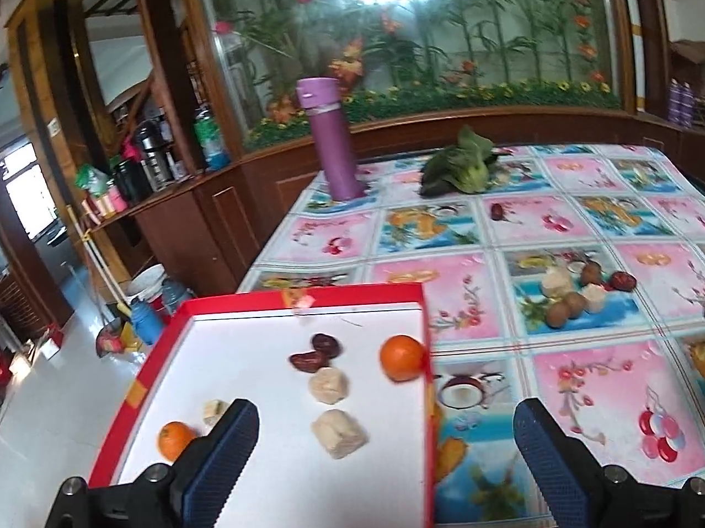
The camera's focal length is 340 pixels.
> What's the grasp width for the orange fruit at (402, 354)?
32 millimeters
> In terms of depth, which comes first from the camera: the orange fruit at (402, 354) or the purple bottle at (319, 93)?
The orange fruit
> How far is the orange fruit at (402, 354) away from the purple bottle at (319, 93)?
431 millimeters
